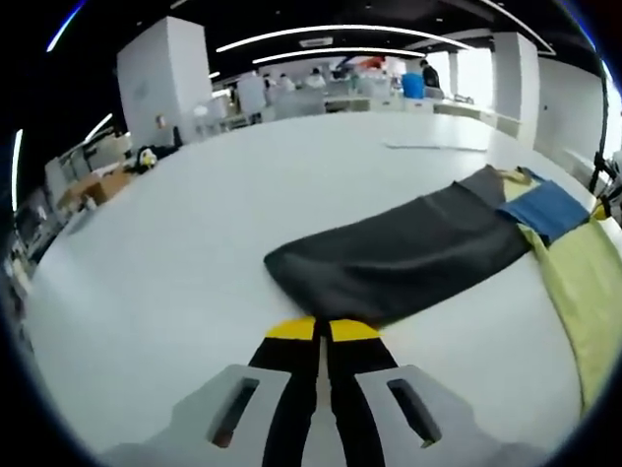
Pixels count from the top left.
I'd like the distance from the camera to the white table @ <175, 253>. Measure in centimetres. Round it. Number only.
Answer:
21
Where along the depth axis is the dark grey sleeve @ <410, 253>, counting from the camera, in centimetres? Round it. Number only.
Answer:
16
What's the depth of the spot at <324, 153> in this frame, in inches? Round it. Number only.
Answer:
15
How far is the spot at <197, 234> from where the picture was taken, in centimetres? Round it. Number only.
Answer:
23
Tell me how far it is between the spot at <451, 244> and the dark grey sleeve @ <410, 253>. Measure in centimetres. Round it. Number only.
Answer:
4
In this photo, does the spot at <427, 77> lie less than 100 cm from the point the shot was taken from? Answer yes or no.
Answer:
no
